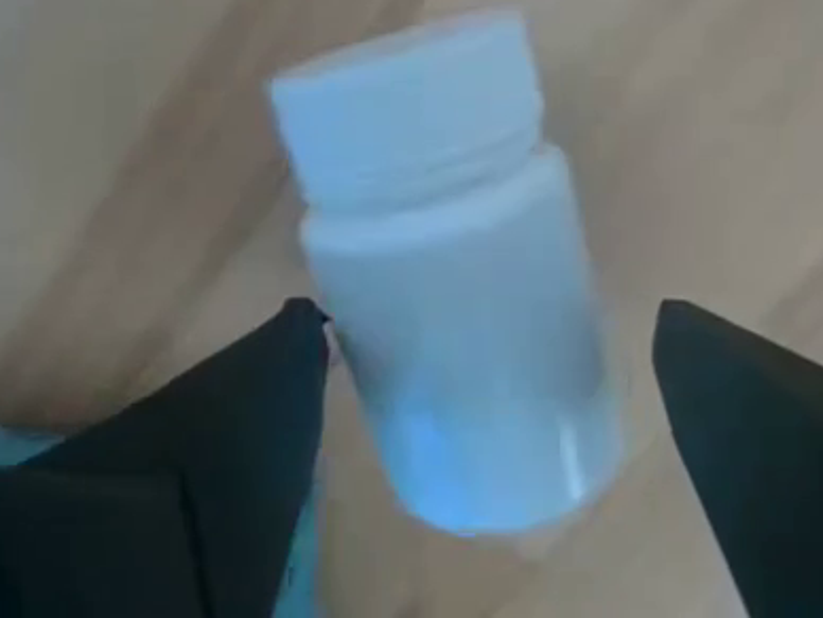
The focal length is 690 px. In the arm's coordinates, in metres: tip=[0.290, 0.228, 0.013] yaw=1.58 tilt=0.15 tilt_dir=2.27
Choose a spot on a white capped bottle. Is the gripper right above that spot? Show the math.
White capped bottle: at (457, 313)
Going straight down, the gripper lands at: (489, 353)
Offset right in the picture ≈ -0.009 m
Offset up in the picture ≈ 0.014 m
Picture right, in the arm's axes = (cos(yaw), sin(yaw)) = (cos(1.58), sin(1.58)) = (-0.009, 1.000)
Picture up, in the arm's axes = (-sin(yaw), cos(yaw)) = (-1.000, -0.009)
Move = offset right × picture right + offset up × picture up = -0.009 × (-0.009, 1.000) + 0.014 × (-1.000, -0.009) = (-0.014, -0.009) m
Goal = tip + move = (0.290, 0.228) + (-0.014, -0.009) = (0.276, 0.219) m
Length of the move = √((-0.014)² + (-0.009)²) = 0.017 m
Lined up (within 0.02 m)? 0.017 < 0.02, so yes
